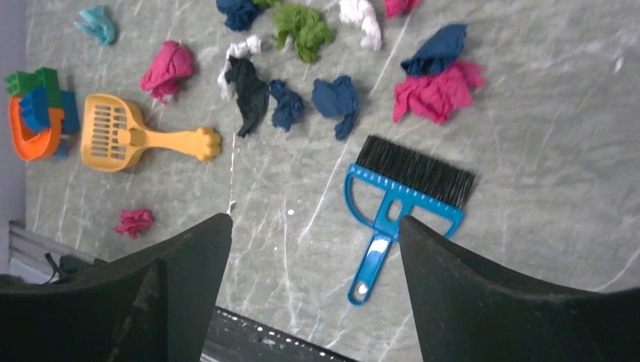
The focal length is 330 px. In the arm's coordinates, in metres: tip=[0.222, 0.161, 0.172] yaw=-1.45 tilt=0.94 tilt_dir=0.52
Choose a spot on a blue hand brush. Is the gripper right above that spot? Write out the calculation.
Blue hand brush: pixel (419, 180)
Going straight down, the gripper lands at: (404, 196)
Offset right in the picture ≈ 0.012 m
Offset up in the picture ≈ 0.015 m
Picture right, in the arm's axes = (cos(yaw), sin(yaw)) = (cos(-1.45), sin(-1.45)) = (0.121, -0.993)
Picture up, in the arm's axes = (-sin(yaw), cos(yaw)) = (0.993, 0.121)
Move = offset right × picture right + offset up × picture up = 0.012 × (0.121, -0.993) + 0.015 × (0.993, 0.121) = (0.016, -0.010) m
New position = tip + move = (0.222, 0.161) + (0.016, -0.010) = (0.238, 0.151) m
Distance to move = √(0.016² + (-0.010)²) = 0.019 m
Lined up (within 0.02 m)? 0.019 < 0.02, so yes
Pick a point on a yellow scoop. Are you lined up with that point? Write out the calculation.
Yellow scoop: pixel (198, 145)
Going straight down, the gripper lands at: (404, 196)
Offset right in the picture ≈ -0.234 m
Offset up in the picture ≈ 0.053 m
Picture right, in the arm's axes = (cos(yaw), sin(yaw)) = (cos(-1.45), sin(-1.45)) = (0.121, -0.993)
Picture up, in the arm's axes = (-sin(yaw), cos(yaw)) = (0.993, 0.121)
Move = offset right × picture right + offset up × picture up = -0.234 × (0.121, -0.993) + 0.053 × (0.993, 0.121) = (0.024, 0.239) m
New position = tip + move = (0.222, 0.161) + (0.024, 0.239) = (0.246, 0.400) m
Distance to move = √(0.024² + 0.239²) = 0.240 m
Lined up (within 0.02 m)? 0.240 ≥ 0.02, so no
